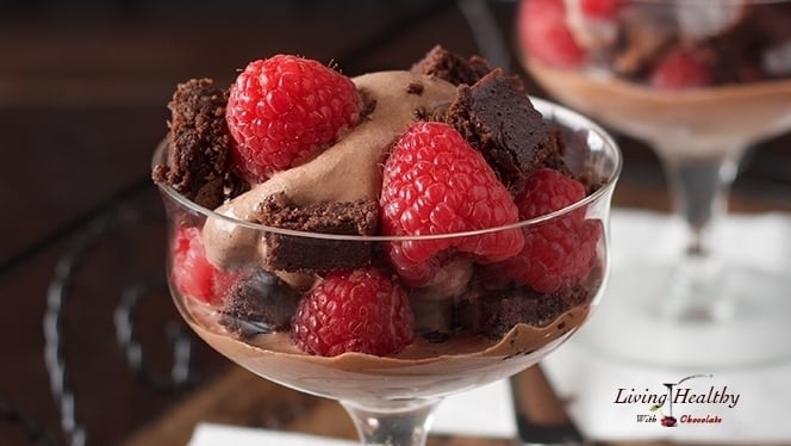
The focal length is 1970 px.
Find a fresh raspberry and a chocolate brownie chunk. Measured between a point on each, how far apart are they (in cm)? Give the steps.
Fresh raspberry: at (442, 202), depth ≈ 31.7 cm
Chocolate brownie chunk: at (197, 143), depth ≈ 33.2 cm
Difference in the image plane ≈ 4.2 cm
Depth difference = 33.2 - 31.7 = 1.5 cm
Distance = √(difference in the image plane² + depth difference²) = √(4.2² + 1.5²) = 4.5 cm
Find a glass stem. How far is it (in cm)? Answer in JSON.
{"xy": [701, 224], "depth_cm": 50.7}
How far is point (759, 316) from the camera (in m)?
0.51
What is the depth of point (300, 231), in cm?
31.6
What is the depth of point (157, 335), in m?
0.55
